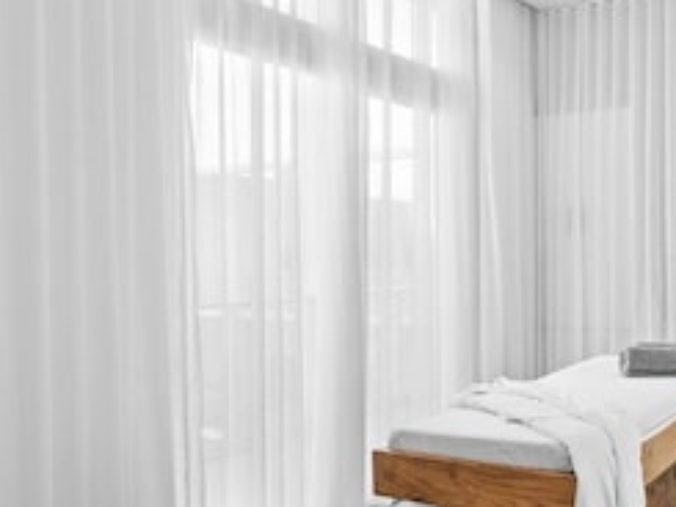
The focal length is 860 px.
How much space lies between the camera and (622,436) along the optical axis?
2431mm

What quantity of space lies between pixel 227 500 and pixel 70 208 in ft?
4.38

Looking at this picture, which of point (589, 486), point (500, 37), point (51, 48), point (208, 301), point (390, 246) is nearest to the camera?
point (589, 486)

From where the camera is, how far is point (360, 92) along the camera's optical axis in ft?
13.0

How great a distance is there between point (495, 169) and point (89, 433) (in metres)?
3.00

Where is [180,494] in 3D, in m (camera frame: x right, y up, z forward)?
(-0.54, -0.85, 3.11)

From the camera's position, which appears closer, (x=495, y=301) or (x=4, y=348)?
(x=4, y=348)

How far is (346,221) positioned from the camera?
12.7 feet

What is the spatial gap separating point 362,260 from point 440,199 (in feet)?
2.84

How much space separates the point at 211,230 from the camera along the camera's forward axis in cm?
329

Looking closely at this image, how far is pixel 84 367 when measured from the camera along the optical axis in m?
2.77

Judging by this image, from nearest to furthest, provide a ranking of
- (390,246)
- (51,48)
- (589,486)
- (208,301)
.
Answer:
1. (589,486)
2. (51,48)
3. (208,301)
4. (390,246)

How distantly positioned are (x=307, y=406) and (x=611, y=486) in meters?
1.75

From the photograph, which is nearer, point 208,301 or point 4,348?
point 4,348

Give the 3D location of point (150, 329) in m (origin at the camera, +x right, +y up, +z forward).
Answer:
(-0.61, -0.25, 2.96)

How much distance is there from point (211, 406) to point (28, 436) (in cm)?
78

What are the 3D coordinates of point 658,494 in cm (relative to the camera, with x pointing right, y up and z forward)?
(128, -97, 334)

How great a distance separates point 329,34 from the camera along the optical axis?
384 cm

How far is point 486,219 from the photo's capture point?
16.2 ft

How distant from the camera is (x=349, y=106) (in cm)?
388

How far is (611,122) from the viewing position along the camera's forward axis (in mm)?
5111

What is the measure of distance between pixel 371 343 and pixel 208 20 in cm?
167
